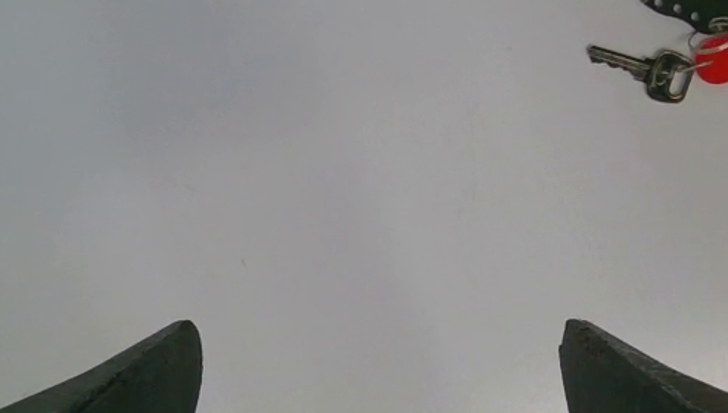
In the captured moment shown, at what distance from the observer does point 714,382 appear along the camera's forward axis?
12.40 inches

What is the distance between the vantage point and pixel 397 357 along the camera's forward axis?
33.1 centimetres

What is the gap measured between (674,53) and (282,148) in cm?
20.3

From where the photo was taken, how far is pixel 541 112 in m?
0.323

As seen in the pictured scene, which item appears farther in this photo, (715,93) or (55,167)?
(55,167)

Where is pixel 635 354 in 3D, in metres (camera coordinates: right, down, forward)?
(0.050, 0.027, 0.114)

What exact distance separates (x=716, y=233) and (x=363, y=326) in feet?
0.616

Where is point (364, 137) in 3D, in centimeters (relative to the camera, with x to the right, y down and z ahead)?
(0.1, -3.5, 33.2)

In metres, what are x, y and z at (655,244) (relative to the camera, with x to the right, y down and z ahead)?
(0.149, 0.019, 0.318)

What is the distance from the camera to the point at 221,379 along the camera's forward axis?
1.116 feet

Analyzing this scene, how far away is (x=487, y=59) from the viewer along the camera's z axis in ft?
1.068

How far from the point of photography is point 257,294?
338 mm

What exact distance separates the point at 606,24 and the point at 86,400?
0.994 ft

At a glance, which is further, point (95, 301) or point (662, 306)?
point (95, 301)

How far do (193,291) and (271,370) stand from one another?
60 millimetres

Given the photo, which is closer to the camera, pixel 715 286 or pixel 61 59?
pixel 715 286

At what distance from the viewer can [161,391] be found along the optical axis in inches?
4.71

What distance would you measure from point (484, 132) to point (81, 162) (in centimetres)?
21.4

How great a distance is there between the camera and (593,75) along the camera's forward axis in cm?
32.0

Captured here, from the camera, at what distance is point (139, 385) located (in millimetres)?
110

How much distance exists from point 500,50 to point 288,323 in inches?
7.05
